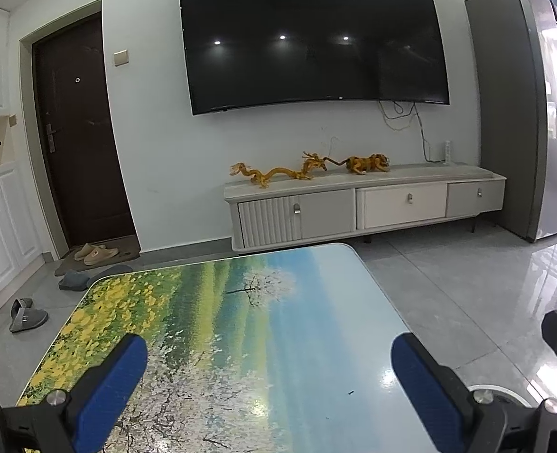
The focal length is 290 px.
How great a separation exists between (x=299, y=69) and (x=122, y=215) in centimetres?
176.1

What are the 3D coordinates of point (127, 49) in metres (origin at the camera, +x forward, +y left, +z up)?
(1.258, 0.827, 1.019)

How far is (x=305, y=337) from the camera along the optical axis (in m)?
0.370

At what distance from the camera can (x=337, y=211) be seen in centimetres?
144.2

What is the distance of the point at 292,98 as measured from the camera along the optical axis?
1439 millimetres

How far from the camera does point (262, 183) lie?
56.94 inches

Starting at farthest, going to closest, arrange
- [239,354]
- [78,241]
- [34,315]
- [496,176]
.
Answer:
[78,241]
[496,176]
[34,315]
[239,354]

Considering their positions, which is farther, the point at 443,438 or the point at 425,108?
the point at 425,108

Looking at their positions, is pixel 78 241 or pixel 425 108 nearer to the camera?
pixel 425 108

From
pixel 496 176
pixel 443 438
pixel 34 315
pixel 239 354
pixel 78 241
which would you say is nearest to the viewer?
pixel 443 438

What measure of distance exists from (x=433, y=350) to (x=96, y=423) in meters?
1.047

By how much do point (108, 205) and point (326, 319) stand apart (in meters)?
2.289

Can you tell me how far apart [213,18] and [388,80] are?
3.360ft

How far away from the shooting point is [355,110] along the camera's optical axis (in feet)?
5.131

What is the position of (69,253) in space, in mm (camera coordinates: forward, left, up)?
(2056, 1808, -197)

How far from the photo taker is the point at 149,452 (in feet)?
0.691

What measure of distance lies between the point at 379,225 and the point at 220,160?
93.1 cm

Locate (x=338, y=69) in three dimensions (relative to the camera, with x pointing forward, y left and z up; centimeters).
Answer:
(141.3, -32.8, 86.7)

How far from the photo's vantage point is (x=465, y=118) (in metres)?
1.684

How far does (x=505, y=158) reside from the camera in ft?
5.055

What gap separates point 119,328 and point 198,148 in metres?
1.262

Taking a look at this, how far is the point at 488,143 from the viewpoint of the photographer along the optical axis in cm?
167.4

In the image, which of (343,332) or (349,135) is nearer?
(343,332)
